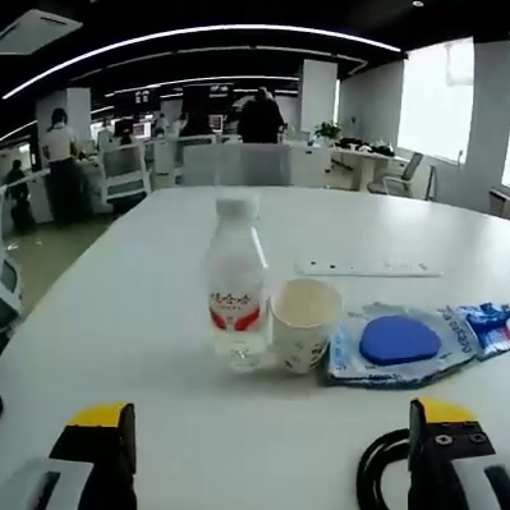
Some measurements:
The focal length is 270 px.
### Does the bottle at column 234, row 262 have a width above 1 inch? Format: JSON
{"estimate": true}

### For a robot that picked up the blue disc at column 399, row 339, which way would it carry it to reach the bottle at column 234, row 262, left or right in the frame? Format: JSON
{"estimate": "left"}

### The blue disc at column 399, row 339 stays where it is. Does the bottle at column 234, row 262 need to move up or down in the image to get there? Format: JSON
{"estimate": "down"}

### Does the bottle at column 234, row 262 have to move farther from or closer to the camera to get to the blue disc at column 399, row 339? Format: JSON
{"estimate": "farther"}

